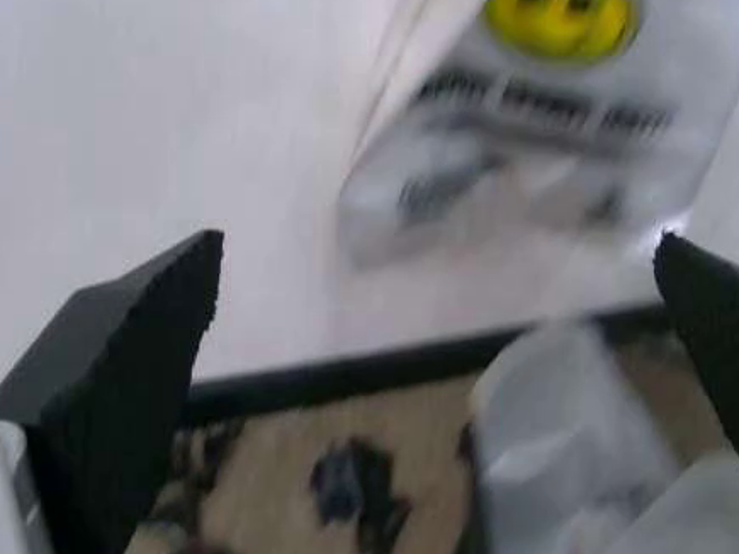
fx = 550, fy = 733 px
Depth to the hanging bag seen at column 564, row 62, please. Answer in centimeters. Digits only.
40.2
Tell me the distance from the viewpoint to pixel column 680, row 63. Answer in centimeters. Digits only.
40.1
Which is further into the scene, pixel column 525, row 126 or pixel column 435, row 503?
pixel column 435, row 503
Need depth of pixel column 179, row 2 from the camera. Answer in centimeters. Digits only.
34.3
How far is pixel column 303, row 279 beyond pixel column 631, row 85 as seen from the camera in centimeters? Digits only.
9.5
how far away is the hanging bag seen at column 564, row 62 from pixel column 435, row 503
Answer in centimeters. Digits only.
34.5
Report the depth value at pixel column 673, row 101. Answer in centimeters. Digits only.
41.7
